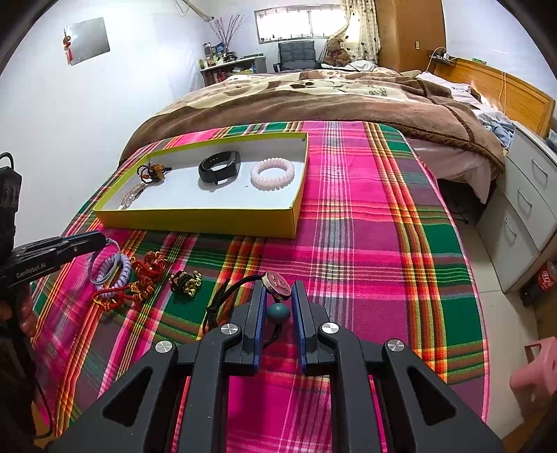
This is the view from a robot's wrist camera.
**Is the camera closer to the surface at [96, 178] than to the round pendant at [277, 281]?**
no

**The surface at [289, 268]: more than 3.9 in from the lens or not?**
yes

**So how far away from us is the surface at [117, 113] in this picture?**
112.9 cm

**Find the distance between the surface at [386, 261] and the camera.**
15.1 cm

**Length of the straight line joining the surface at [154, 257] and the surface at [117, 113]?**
176.9 cm

